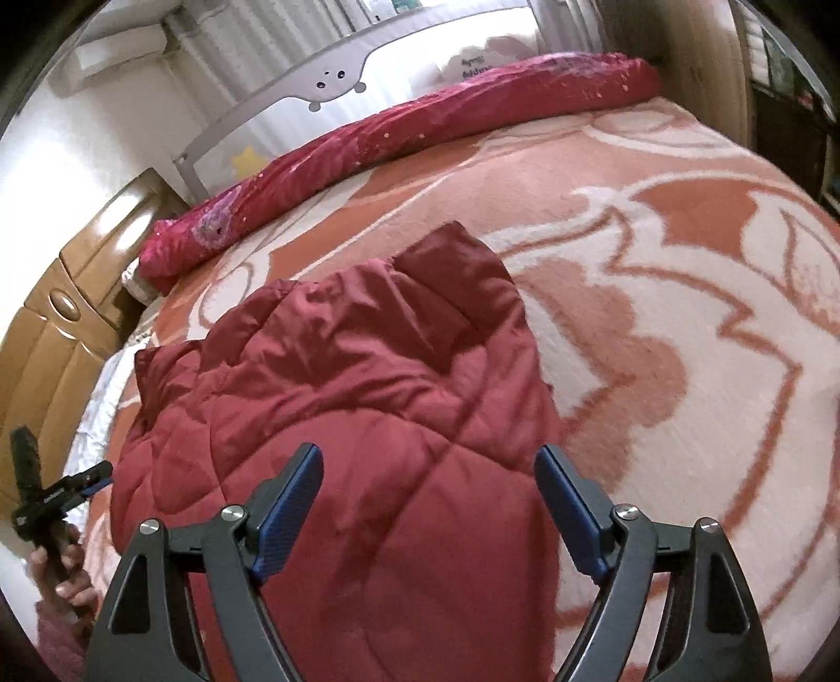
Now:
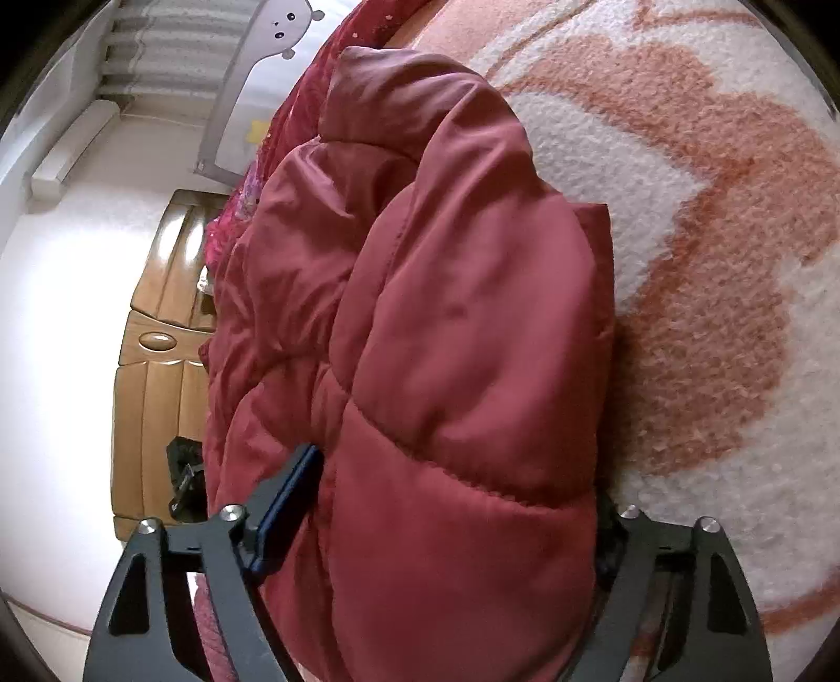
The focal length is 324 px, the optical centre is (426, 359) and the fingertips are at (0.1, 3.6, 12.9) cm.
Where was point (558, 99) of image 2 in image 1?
[538, 305]
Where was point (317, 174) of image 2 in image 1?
[398, 300]
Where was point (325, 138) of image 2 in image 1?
[414, 277]
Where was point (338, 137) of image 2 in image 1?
[428, 285]
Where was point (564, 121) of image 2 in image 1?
[537, 322]
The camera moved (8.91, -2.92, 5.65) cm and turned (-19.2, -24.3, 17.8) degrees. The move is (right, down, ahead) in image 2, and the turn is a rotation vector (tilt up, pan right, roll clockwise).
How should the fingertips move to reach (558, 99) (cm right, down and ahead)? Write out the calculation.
Match in image 1: (538, 305)
Lens distortion: too large to triangulate
Depth by eye ≈ 11.3 cm
Right of the camera ≈ 6.6 cm
Down from the camera ≈ -13.1 cm
Offset = (right, down, depth) − fingertips = (6.6, -13.1, 11.3) − (0.1, 3.6, 12.9) = (6.5, -16.7, -1.6) cm
Between the fingers? no
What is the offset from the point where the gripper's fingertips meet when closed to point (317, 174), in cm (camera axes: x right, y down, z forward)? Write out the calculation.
Match in image 1: (398, 300)
Lens distortion: too large to triangulate
Depth by eye ≈ 11.5 cm
Right of the camera ≈ -4.6 cm
Down from the camera ≈ -7.8 cm
Offset = (right, down, depth) − fingertips = (-4.6, -7.8, 11.5) − (0.1, 3.6, 12.9) = (-4.7, -11.4, -1.4) cm
Between the fingers? no
